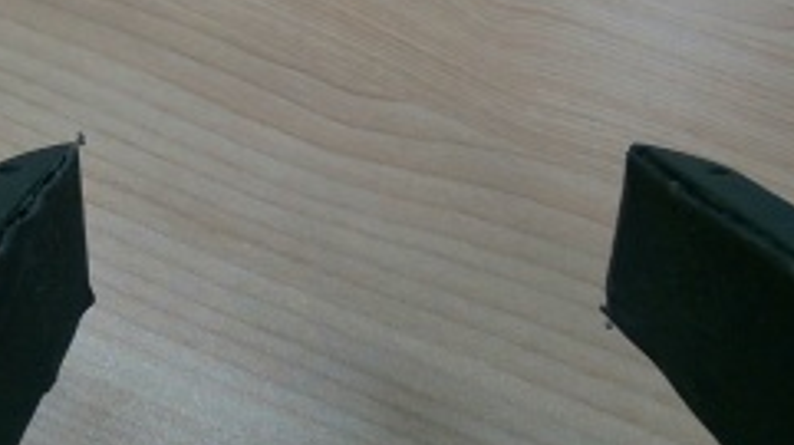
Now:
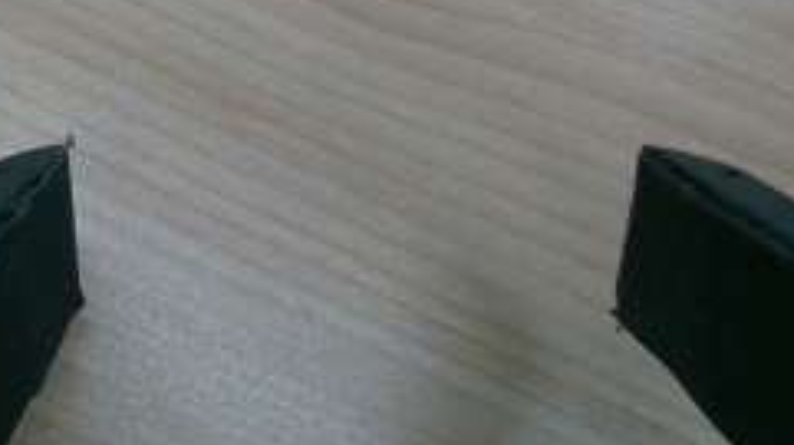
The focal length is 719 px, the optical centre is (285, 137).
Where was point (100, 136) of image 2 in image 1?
[107, 265]
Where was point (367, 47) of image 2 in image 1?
[331, 171]
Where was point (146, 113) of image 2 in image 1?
[145, 242]
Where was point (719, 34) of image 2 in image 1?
[637, 137]
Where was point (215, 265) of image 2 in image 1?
[209, 371]
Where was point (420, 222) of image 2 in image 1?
[383, 322]
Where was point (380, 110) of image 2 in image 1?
[345, 225]
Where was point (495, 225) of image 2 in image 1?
[449, 320]
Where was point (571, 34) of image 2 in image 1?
[507, 147]
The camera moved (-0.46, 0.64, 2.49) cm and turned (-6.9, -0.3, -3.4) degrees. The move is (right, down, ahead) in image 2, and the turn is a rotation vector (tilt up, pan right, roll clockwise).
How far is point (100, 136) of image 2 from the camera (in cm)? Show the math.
Match in image 1: (107, 265)
Lens distortion: small
Without the rotation = (107, 265) rotated by (6.9, 0.3, 3.4) degrees = (109, 167)
Parallax in y = 167 - 136 = 31 px
Pixels from centre = 167 - 137 = 30 px
Depth = (focal length * move down - pixels from centre * move ahead) / parallax = (719 * 0.64 - 30 * 2.49) / 31 = (460.16 - 74.7) / 31 = 385.46 / 31 = 12.4 cm
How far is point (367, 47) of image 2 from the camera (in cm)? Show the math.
Match in image 1: (331, 171)
Lens distortion: small
Without the rotation = (331, 171) rotated by (6.9, 0.3, 3.4) degrees = (335, 87)
Parallax in y = 87 - 47 = 40 px
Pixels from centre = 87 - 137 = -50 px
Depth = (focal length * move down - pixels from centre * move ahead) / parallax = (719 * 0.64 - (-50) * 2.49) / 40 = (460.16 - (-124.5)) / 40 = 584.66 / 40 = 14.6 cm
